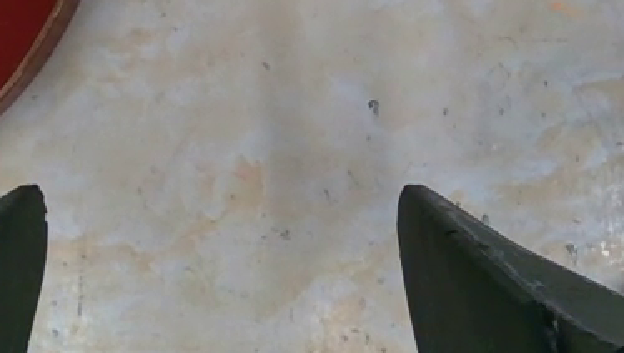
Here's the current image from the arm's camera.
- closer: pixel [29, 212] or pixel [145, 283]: Pixel [29, 212]
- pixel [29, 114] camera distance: 294 mm
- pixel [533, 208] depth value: 262 mm
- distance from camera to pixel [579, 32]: 259 mm
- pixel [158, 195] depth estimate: 285 mm
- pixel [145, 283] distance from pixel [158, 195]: 35 mm
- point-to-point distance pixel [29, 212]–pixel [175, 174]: 154 mm
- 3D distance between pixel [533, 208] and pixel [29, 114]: 202 mm
